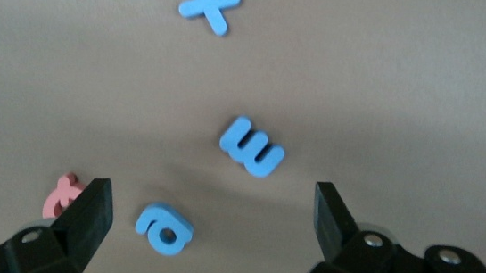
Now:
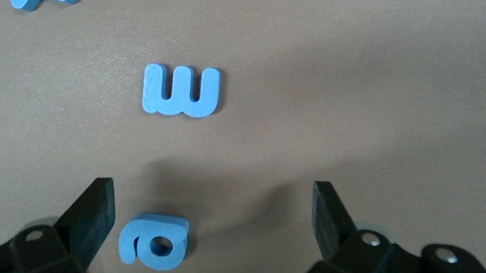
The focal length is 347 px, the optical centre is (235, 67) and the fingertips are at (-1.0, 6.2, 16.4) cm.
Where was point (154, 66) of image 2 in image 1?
[246, 122]
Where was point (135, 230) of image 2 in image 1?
[152, 215]
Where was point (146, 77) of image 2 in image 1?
[236, 125]
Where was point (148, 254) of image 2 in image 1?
[156, 237]
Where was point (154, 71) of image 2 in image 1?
[244, 125]
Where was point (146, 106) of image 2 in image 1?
[222, 144]
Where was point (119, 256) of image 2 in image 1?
[135, 228]
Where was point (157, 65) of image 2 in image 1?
[248, 121]
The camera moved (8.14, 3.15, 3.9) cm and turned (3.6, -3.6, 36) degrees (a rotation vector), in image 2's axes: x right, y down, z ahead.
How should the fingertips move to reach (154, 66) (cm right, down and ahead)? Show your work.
In image 1: (246, 122)
Lens distortion: small
Without the rotation = (246, 122) rotated by (-3.6, 3.6, -36) degrees = (304, 120)
Shift in x = 304 - 154 = 150 px
Pixels from centre = 304 - 235 = 69 px
Depth = (focal length * move right - pixels from centre * move ahead) / shift = (347 * 8.14 - 69 * 3.9) / 150 = (2824.58 - 269.1) / 150 = 2555.48 / 150 = 17.0 cm
Right of the camera = (x - centre x) * depth / focal length = (154 - 235) * 17.0 / 347 = -4.0 cm
Down from the camera = (y - centre y) * depth / focal length = (66 - 67) * 17.0 / 347 = 0.0 cm
Offset = (right, down, depth) - fingertips = (-4.0, 0.0, 17.0) - (-1.0, 6.2, 16.4) = (-3.0, -6.2, 0.6) cm
Between the fingers? no
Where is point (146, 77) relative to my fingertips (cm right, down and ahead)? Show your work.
In image 1: (236, 125)
Lens distortion: small
Without the rotation = (236, 125) rotated by (-3.6, 3.6, -36) degrees = (298, 128)
Shift in x = 298 - 146 = 152 px
Pixels from centre = 298 - 235 = 63 px
Depth = (focal length * move right - pixels from centre * move ahead) / shift = (347 * 8.14 - 63 * 3.9) / 152 = (2824.58 - 245.7) / 152 = 2578.88 / 152 = 17.0 cm
Right of the camera = (x - centre x) * depth / focal length = (146 - 235) * 17.0 / 347 = -4.4 cm
Down from the camera = (y - centre y) * depth / focal length = (77 - 67) * 17.0 / 347 = 0.5 cm
Offset = (right, down, depth) - fingertips = (-4.4, 0.5, 17.0) - (-1.0, 6.2, 16.4) = (-3.4, -5.7, 0.6) cm
Between the fingers? no
